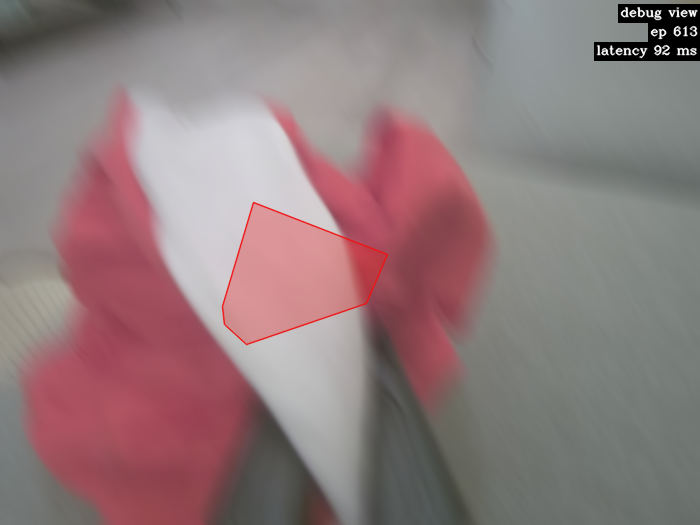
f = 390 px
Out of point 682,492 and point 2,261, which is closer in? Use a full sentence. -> Measured from the camera, the closer of point 682,492 and point 2,261 is point 682,492.
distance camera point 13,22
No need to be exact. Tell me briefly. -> The z-distance from the camera to point 13,22 is 57 in.
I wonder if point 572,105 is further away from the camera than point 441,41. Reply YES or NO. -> NO.
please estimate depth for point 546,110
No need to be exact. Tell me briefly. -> Judging by eye, point 546,110 is 19 in from the camera.
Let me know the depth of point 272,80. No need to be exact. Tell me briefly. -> Point 272,80 appears at a camera distance of 58 in.
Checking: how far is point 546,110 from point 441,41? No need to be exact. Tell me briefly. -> The distance of point 546,110 from point 441,41 is about 71 in.
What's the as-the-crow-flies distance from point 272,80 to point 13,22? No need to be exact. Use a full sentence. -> A string stretched from point 272,80 to point 13,22 would measure 42 in.
